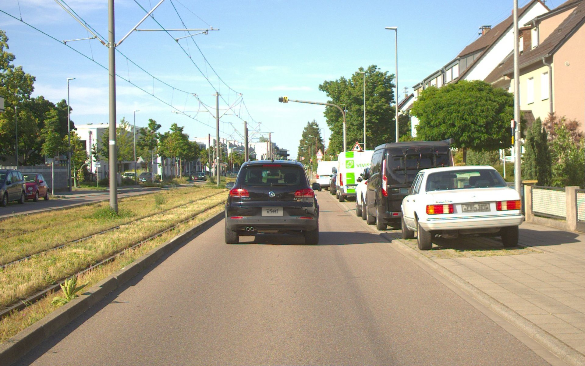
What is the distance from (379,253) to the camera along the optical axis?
1824 cm

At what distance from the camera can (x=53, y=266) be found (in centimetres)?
1572

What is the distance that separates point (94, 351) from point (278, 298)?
3.77 m

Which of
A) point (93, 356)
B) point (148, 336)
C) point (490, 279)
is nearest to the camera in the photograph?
point (93, 356)

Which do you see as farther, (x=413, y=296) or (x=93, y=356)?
(x=413, y=296)

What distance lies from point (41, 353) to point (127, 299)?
10.9 ft

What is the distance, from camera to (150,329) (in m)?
9.64

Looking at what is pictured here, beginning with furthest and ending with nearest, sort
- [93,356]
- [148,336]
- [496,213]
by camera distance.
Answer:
1. [496,213]
2. [148,336]
3. [93,356]

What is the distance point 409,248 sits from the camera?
64.6ft

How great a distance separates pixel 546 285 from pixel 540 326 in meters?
3.23

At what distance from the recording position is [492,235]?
18459 mm

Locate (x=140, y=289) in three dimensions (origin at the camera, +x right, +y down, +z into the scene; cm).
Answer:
(-184, 135, 1284)

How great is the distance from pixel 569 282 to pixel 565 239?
6733 millimetres

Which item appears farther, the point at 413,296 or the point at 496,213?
the point at 496,213

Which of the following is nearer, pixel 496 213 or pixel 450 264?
pixel 450 264

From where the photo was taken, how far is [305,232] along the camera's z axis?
20.0 meters

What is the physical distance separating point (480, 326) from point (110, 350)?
3542 mm

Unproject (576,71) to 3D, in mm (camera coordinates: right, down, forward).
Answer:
(12495, -4696, 45703)

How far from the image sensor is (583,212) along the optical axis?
71.0 ft

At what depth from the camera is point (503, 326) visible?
9.89 m

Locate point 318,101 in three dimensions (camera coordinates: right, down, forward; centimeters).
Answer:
(169, -469, 6323)

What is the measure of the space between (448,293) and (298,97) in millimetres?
50746

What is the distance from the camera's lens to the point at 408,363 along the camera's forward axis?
8.06 m
